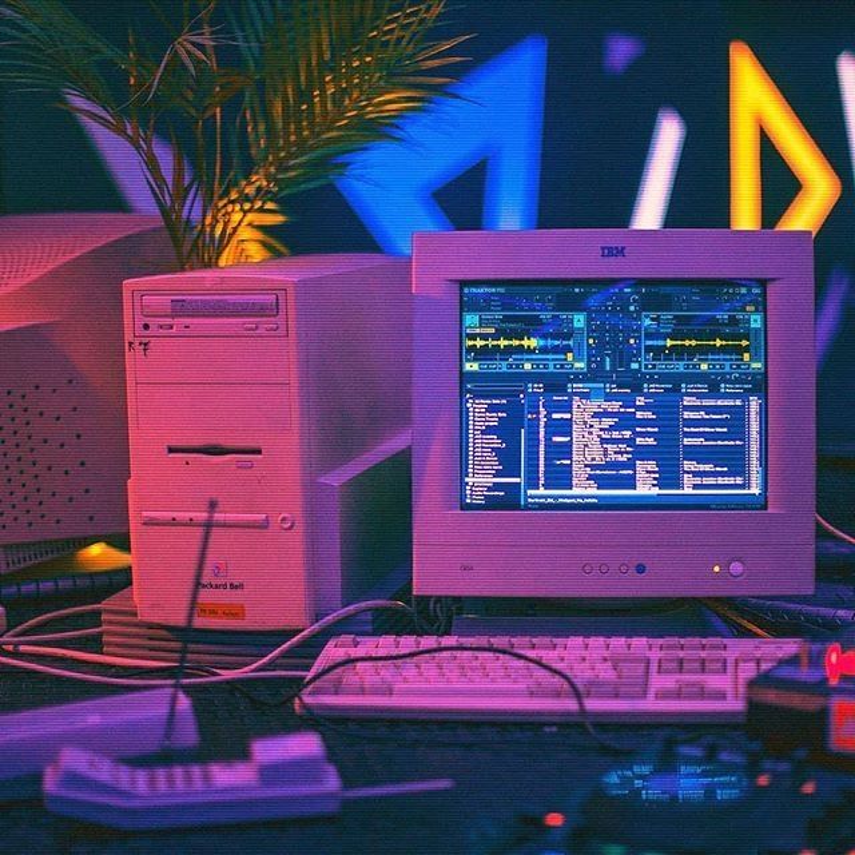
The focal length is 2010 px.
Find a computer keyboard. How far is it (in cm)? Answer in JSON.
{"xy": [539, 688], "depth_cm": 182.0}
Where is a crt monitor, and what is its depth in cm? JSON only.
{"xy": [613, 414], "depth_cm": 197.7}
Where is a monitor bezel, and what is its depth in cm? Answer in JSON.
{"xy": [609, 527], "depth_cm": 197.6}
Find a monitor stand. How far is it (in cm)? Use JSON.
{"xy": [588, 619], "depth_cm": 202.2}
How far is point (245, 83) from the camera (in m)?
2.345
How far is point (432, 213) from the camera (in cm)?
261.9
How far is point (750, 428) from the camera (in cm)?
197.9
